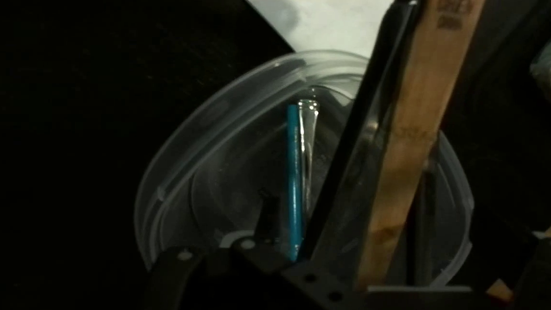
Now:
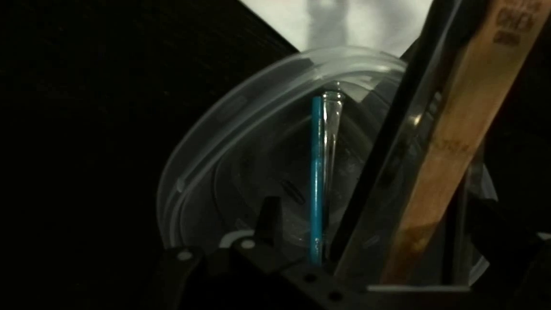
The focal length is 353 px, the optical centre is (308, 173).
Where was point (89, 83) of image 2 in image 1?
[66, 58]
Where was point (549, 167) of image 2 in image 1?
[507, 183]
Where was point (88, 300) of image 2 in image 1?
[30, 303]
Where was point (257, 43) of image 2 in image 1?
[251, 36]
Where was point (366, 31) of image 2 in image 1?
[357, 38]
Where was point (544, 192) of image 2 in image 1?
[502, 206]
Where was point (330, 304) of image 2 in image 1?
on the gripper
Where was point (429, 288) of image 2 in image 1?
on the gripper
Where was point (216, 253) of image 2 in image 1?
on the gripper
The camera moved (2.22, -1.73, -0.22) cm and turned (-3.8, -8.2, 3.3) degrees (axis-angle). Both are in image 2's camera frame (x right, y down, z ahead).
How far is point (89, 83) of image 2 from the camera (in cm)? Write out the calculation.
Same point in image 1: (66, 58)
Lens distortion: small
Corrected for the turn = (66, 58) rotated by (3.8, 8.2, -3.3) degrees = (124, 54)
Shift in x = 124 - 89 = 35 px
Pixels from centre = 124 - 308 = -184 px
Depth = (focal length * move right - pixels from centre * move ahead) / shift = (353 * 2.22 - (-184) * (-0.22)) / 35 = (783.66 - 40.48) / 35 = 743.18 / 35 = 21.2 cm
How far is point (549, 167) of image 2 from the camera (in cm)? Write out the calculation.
Same point in image 1: (507, 183)
Lens distortion: small
Corrected for the turn = (507, 183) rotated by (3.8, 8.2, -3.3) degrees = (580, 145)
Shift in x = 580 - 549 = 31 px
Pixels from centre = 580 - 308 = 272 px
Depth = (focal length * move right - pixels from centre * move ahead) / shift = (353 * 2.22 - 272 * (-0.22)) / 31 = (783.66 - (-59.84)) / 31 = 843.5 / 31 = 27.2 cm
